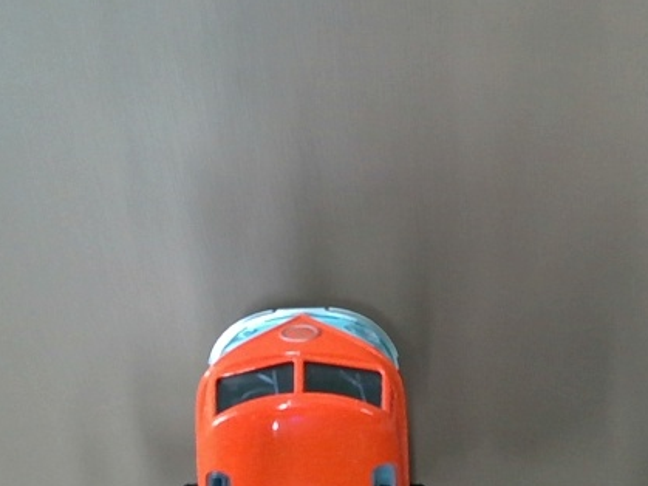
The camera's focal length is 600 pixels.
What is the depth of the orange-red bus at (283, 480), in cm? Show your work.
True size ≈ 4.4 cm
Endpoints: (198, 480), (409, 480)
Apparent size = 409 - 198 = 211 px
Depth = focal length * true size / apparent size = 600 * 4.4 / 211 = 12.5 cm
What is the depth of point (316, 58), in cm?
16.3
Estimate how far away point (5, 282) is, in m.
0.166
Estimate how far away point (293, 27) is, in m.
0.162
